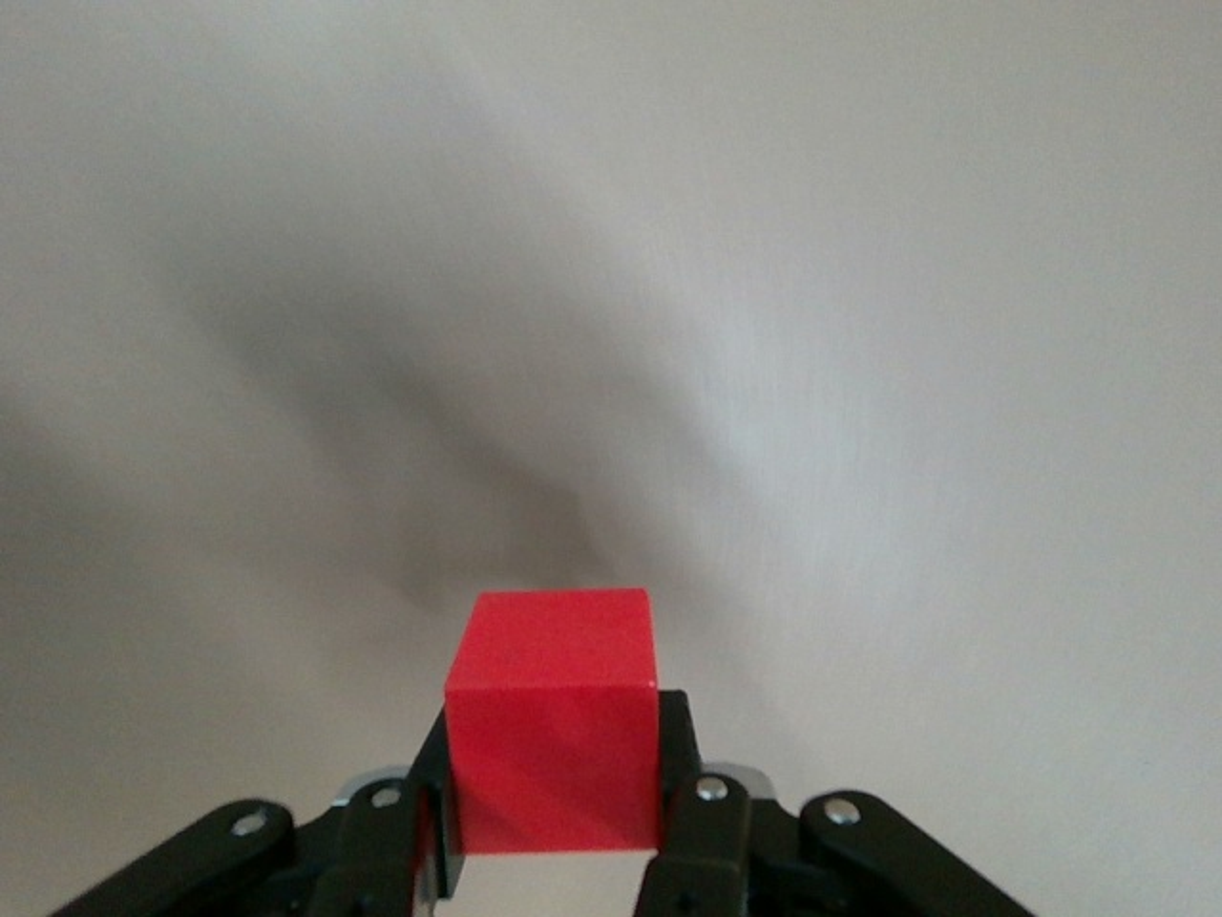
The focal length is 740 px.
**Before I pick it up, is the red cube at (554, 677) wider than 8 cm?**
no

